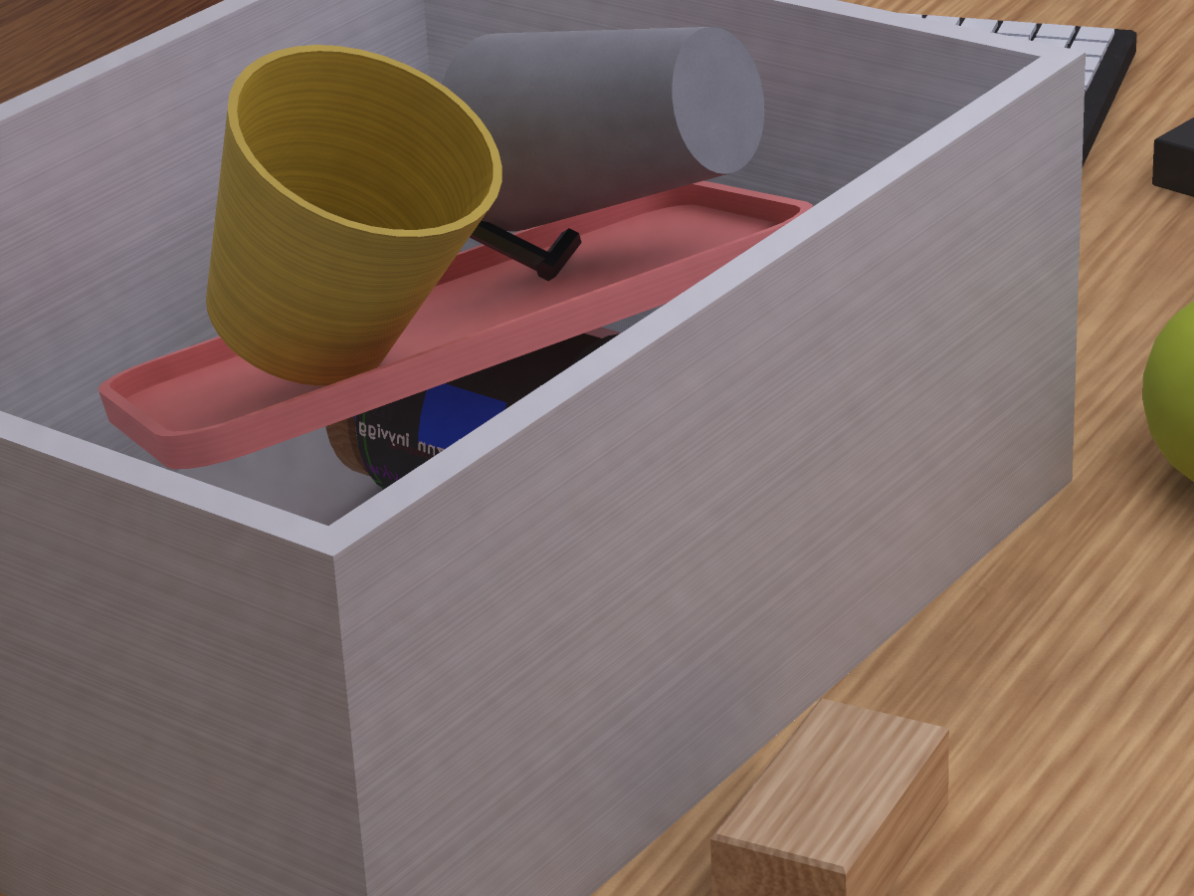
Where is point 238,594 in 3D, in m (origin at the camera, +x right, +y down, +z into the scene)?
(-0.096, 0.039, 0.834)

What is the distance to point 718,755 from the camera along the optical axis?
99.6 centimetres

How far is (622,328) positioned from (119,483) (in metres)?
0.435

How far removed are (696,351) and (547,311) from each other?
0.292 feet

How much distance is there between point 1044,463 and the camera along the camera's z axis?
3.737 feet

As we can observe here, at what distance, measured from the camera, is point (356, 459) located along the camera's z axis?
1.145 metres

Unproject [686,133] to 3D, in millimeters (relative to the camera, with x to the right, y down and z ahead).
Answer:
(29, -102, 1020)

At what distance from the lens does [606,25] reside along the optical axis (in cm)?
119.2

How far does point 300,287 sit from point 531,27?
279 millimetres

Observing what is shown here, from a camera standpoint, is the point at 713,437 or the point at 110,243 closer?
the point at 713,437

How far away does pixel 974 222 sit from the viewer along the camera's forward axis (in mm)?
1046

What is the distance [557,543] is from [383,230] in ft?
0.403

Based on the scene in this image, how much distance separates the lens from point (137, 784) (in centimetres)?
90.0

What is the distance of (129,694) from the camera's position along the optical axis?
883mm

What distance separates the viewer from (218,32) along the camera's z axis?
1150 mm

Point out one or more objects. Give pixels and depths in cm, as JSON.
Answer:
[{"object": "tray", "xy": [452, 326], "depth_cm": 105.7}, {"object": "block", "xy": [835, 807], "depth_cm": 93.5}]

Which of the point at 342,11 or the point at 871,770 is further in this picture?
the point at 342,11

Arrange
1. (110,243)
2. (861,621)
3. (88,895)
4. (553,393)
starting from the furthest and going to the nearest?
(110,243)
(861,621)
(88,895)
(553,393)
